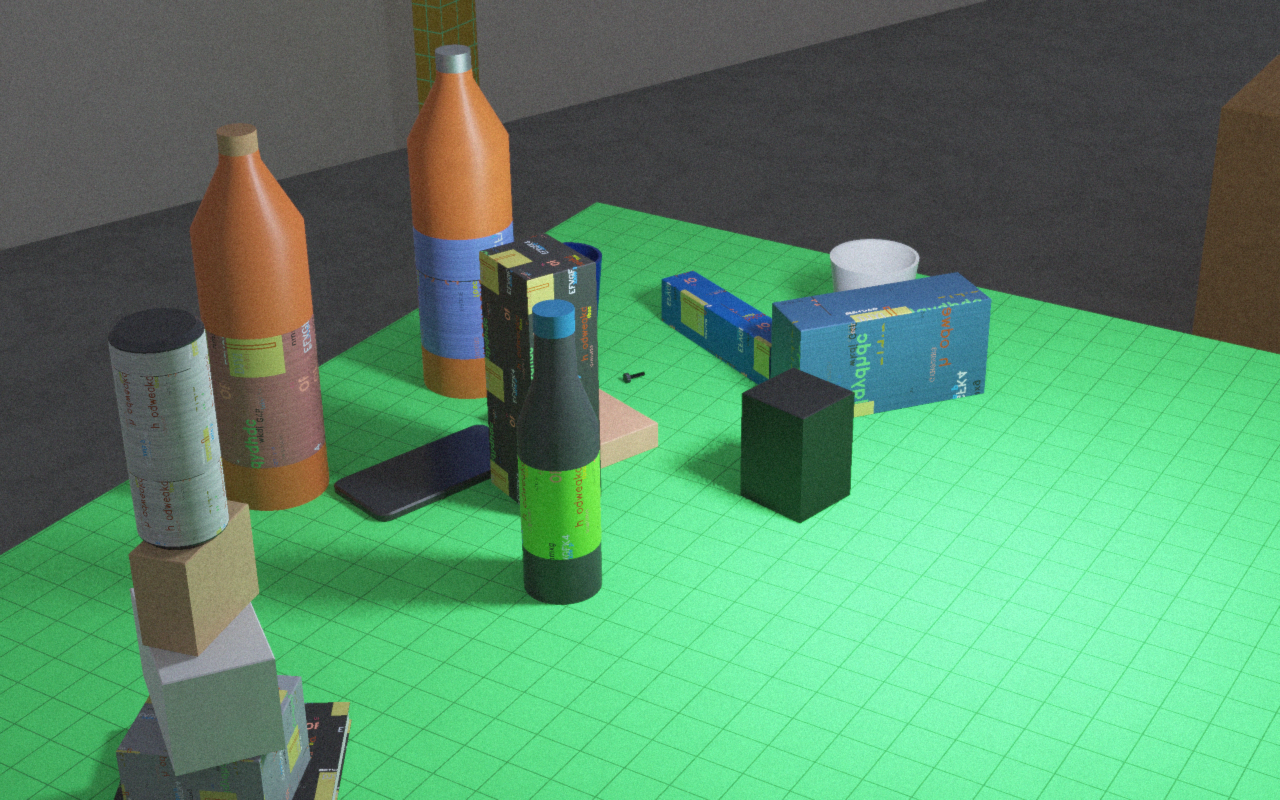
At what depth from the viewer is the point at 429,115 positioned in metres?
1.672

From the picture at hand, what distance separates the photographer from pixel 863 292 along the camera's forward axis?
1.739 metres

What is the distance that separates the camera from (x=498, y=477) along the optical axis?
63.85 inches

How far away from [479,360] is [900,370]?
373 mm

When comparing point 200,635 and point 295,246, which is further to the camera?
point 295,246

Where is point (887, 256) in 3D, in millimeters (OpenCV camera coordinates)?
(232, -135, 1844)

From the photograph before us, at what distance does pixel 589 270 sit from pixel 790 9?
150.33 inches

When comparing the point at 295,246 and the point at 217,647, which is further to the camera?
the point at 295,246

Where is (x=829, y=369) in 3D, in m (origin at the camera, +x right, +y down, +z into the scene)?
(0.164, -0.026, 1.698)

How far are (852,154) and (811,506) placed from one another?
3058mm

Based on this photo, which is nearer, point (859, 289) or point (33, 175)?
point (859, 289)

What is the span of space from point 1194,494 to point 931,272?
236.2 cm

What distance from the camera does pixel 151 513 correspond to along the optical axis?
3.697ft

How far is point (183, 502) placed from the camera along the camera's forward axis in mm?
1123

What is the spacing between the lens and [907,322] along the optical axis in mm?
1705

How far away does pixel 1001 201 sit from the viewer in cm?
427.2

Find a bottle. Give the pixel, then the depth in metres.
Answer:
[456,220], 1.691 metres

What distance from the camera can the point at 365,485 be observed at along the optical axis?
1619 mm
